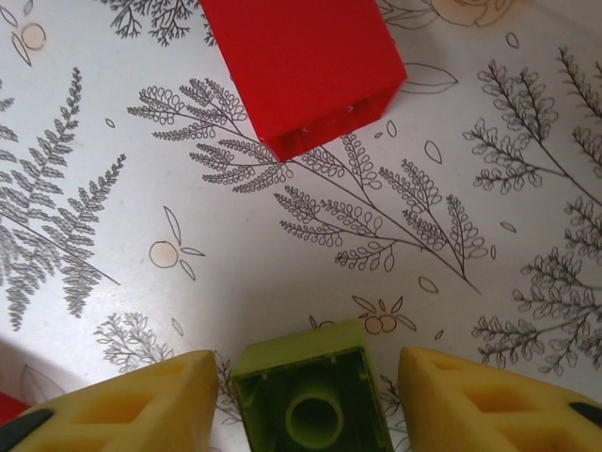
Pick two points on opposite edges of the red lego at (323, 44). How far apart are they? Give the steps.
Physical span ≈ 3.1 cm
Edges: (234, 84), (382, 19)
Span in the image = √((382 − 234)² + (84 − 19)²) = 162 px
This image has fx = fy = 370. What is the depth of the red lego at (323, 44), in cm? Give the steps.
Distance from the camera = focal length × physical span ÷ span in the image = 370 × 3.1 ÷ 162 = 7.1 cm
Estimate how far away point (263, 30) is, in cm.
7.1
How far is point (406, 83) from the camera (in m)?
0.101
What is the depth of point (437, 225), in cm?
10.2
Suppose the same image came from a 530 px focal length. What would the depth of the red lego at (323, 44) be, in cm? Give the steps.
Distance from the camera = focal length × physical span ÷ span in the image = 530 × 3.1 ÷ 162 = 10.1 cm
